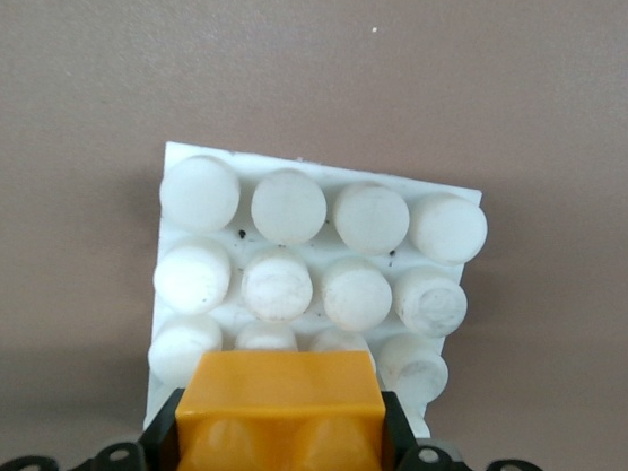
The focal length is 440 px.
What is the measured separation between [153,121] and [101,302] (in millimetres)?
78

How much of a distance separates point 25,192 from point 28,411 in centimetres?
9.8

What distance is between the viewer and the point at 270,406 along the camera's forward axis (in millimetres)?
131

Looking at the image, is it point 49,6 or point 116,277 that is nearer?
point 49,6

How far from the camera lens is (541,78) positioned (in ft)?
0.583

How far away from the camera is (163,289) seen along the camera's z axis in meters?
0.161

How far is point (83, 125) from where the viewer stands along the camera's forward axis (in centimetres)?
16.4

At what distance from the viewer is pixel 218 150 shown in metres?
0.170

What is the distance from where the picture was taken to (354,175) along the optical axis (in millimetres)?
178

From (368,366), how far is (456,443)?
0.106 meters

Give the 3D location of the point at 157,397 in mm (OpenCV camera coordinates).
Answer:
(-62, 64, 172)

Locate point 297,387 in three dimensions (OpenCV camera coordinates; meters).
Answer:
(-0.005, 0.049, 0.139)

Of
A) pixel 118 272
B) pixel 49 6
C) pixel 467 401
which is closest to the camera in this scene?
pixel 49 6

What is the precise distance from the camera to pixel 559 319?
208mm

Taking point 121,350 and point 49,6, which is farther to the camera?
point 121,350

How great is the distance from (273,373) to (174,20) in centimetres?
13.0

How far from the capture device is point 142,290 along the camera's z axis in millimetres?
183

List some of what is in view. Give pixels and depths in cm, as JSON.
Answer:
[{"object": "yellow block", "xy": [280, 416], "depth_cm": 12.9}]
